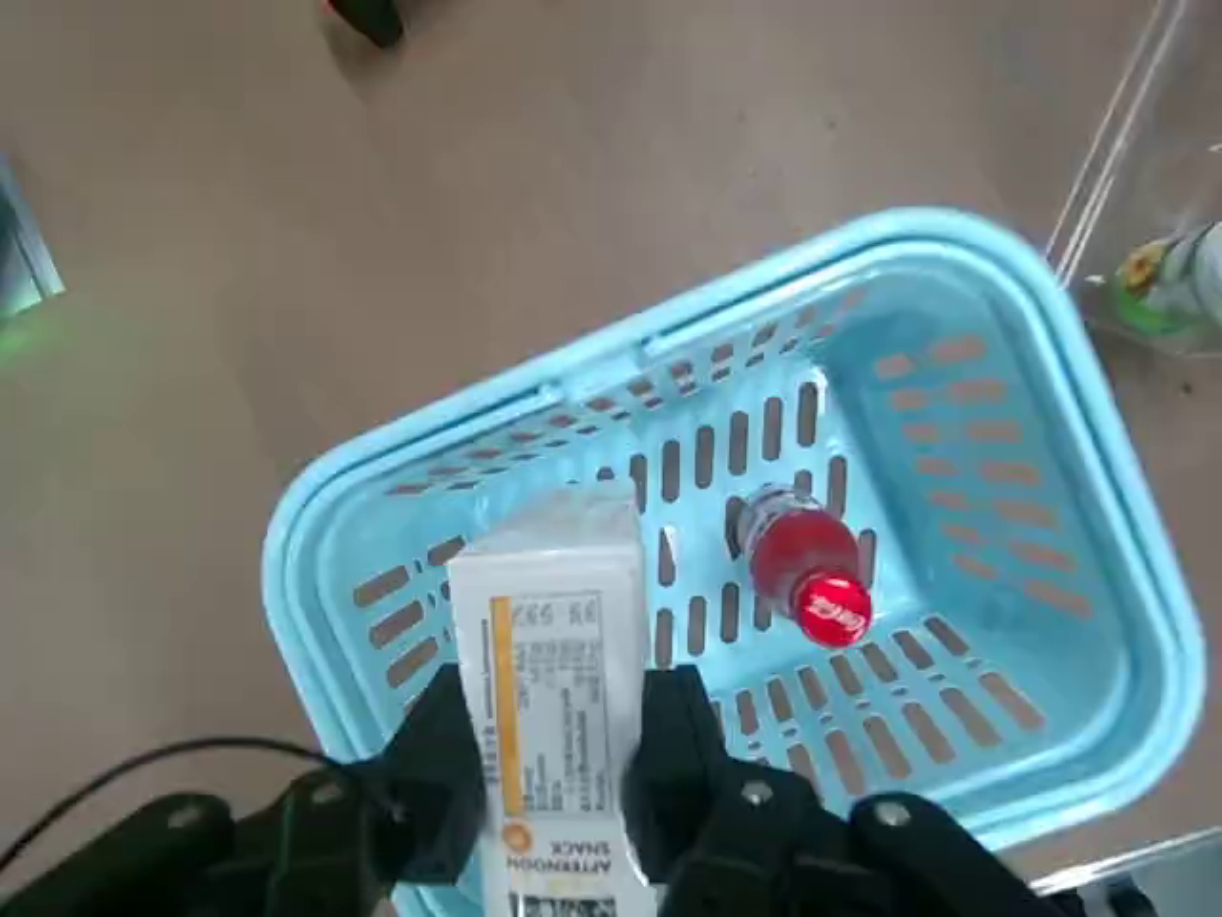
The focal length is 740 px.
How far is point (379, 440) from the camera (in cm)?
27.9
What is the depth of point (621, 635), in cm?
11.9
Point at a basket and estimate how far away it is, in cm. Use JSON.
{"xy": [898, 363], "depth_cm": 37.1}
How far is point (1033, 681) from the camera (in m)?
0.319
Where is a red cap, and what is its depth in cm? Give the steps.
Pixel: (833, 610)
Endpoints: (793, 610), (871, 610)
Size in the image = 871 - 793 = 78 px
True size ≈ 2.7 cm
Distance = focal length · true size / size in the image = 740 · 2.7 / 78 = 25.6 cm
